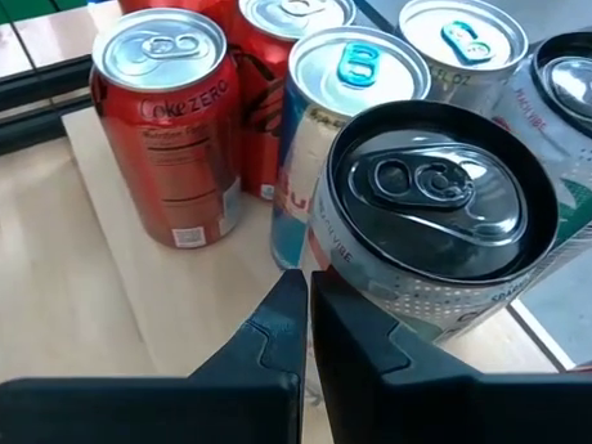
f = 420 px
In camera coordinates, the point at 12,143 has a depth of 332 mm.
Along the viewing axis, the point at 116,151 lies beyond the point at 389,93 by 35 mm.
In camera coordinates, the point at 565,41 has a depth of 134 mm.
Straight-line distance, the point at 416,104 to the point at 161,173: 118 mm.
Looking through the camera, the point at 161,173 is about 186 mm away.
The point at 416,104 appears at a camera distance of 114 mm.
From the viewpoint of this photo, the point at 388,393 is 56 mm away.
